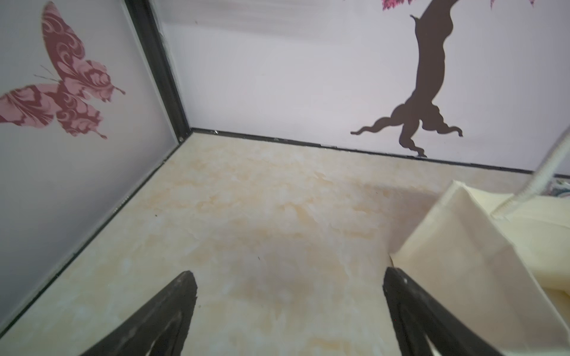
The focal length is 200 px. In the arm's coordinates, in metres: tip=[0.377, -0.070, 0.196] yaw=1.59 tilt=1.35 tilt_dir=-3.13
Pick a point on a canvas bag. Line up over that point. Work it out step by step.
Canvas bag: pixel (485, 239)
Spot straight below the gripper: below the image
Offset right in the image ~ 0.170 m
Offset up in the image ~ 0.054 m
Image right, in the arm's axes = (cos(yaw), sin(yaw)) = (cos(1.59), sin(1.59)) = (-0.019, 1.000)
Image up, in the arm's axes = (-sin(yaw), cos(yaw)) = (-1.000, -0.019)
Move = offset right * image right + offset up * image up = 0.170 * (-0.019, 1.000) + 0.054 * (-1.000, -0.019) = (-0.057, 0.169) m
New position = tip + move = (0.377, -0.070) + (-0.057, 0.169) = (0.320, 0.099) m
Length of the move = sqrt((-0.057)**2 + 0.169**2) = 0.178 m
Lined up before moving (within 0.02 m)? 0.178 >= 0.02, so no
